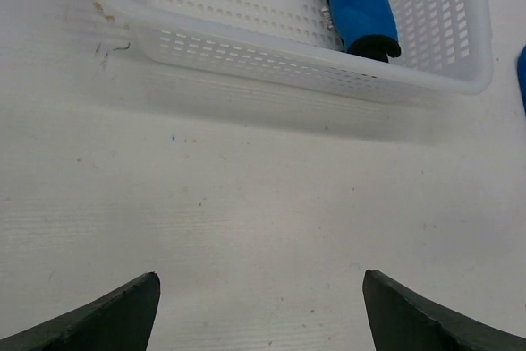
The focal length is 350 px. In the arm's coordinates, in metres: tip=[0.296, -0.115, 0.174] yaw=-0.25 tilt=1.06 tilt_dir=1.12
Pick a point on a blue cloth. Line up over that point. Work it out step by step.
Blue cloth: pixel (358, 18)
Where the gripper would land: (204, 278)
Gap right in the picture ≈ 0.131 m
Gap up in the picture ≈ 0.254 m
Picture right, in the arm's axes = (cos(yaw), sin(yaw)) = (cos(-0.25), sin(-0.25)) = (0.969, -0.247)
Picture up, in the arm's axes = (-sin(yaw), cos(yaw)) = (0.247, 0.969)
Move = gap right × picture right + gap up × picture up = 0.131 × (0.969, -0.247) + 0.254 × (0.247, 0.969) = (0.190, 0.214) m
Goal = tip + move = (0.296, -0.115) + (0.190, 0.214) = (0.486, 0.099) m
Distance to move = √(0.190² + 0.214²) = 0.286 m
Lined up already (within 0.02 m)? 0.286 ≥ 0.02, so no
